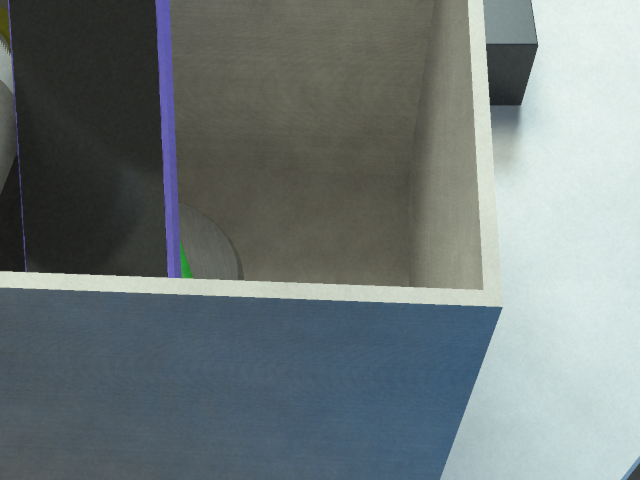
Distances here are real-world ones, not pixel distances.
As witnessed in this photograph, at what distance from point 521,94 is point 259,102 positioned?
0.536 ft

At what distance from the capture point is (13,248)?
1.455 ft

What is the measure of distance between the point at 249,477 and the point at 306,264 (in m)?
0.150

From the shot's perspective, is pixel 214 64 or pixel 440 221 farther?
pixel 214 64

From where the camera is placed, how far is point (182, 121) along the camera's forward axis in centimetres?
51.8

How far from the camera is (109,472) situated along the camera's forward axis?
1.306 ft

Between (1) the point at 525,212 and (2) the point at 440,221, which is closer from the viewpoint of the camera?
(2) the point at 440,221

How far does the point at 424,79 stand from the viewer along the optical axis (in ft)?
1.544

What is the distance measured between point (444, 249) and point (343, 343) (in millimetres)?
88

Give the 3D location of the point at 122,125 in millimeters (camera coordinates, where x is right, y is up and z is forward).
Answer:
(-74, 43, 371)

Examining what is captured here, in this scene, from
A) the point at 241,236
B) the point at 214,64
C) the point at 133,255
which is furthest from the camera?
the point at 241,236

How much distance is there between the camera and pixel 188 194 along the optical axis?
21.38 inches

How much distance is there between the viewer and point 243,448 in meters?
0.368

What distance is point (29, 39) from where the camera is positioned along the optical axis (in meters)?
0.381

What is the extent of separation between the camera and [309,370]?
305mm

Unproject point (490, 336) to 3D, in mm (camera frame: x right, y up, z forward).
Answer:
(48, -27, 280)

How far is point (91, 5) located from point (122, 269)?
9.9cm

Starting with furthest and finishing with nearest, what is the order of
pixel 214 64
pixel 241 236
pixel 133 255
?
1. pixel 241 236
2. pixel 214 64
3. pixel 133 255

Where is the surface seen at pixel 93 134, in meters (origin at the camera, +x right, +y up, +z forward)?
(-0.086, 0.040, 0.376)

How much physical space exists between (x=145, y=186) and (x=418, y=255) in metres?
0.150

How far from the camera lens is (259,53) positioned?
47.1 cm

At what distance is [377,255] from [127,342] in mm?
249
